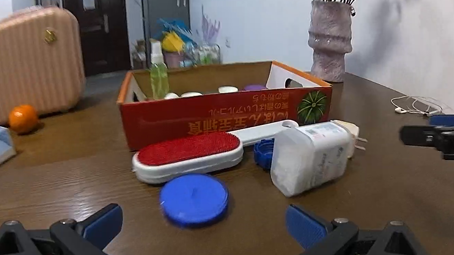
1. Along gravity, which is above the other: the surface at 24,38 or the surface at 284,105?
the surface at 24,38
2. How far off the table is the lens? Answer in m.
0.17 meters
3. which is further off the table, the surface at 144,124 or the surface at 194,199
the surface at 144,124
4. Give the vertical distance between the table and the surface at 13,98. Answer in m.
0.06 meters
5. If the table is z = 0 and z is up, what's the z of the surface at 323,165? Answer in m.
0.04 meters
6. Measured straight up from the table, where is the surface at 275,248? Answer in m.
0.00 meters
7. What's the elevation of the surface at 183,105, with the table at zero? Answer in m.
0.06 meters
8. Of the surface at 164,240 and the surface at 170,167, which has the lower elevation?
the surface at 164,240
